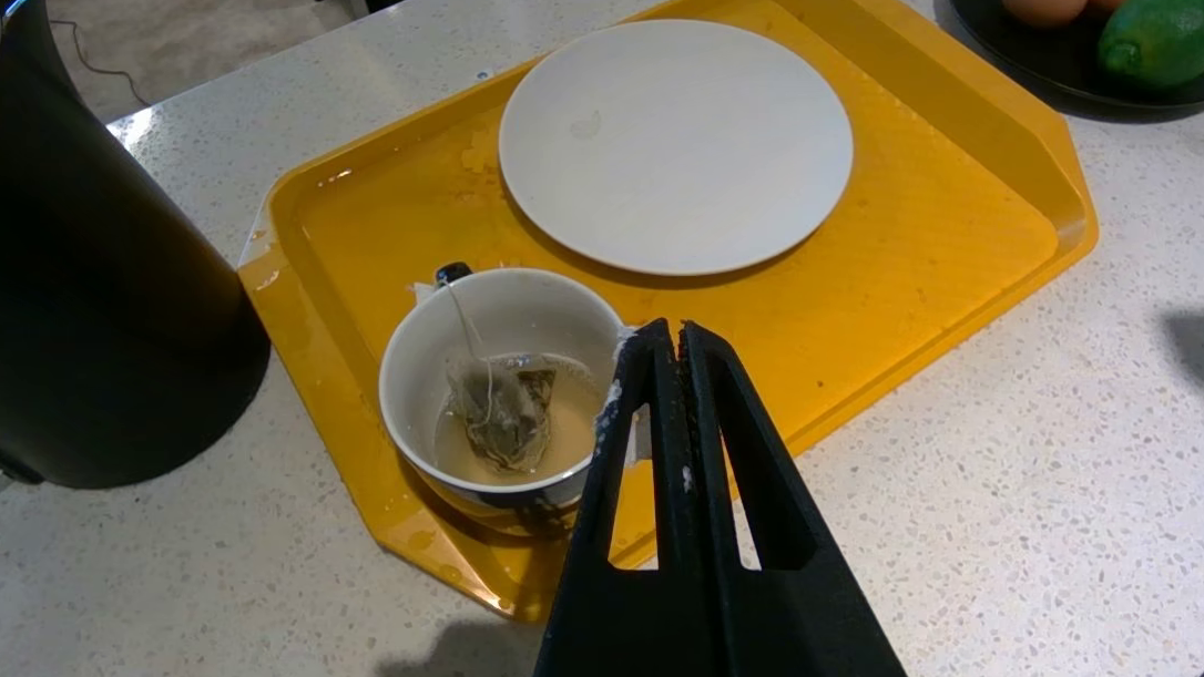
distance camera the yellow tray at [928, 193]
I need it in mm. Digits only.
423
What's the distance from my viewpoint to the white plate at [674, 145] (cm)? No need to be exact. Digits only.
43
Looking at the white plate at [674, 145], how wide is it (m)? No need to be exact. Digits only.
0.20
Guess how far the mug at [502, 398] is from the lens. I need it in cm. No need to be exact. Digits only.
31
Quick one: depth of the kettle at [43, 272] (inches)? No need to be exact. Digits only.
10
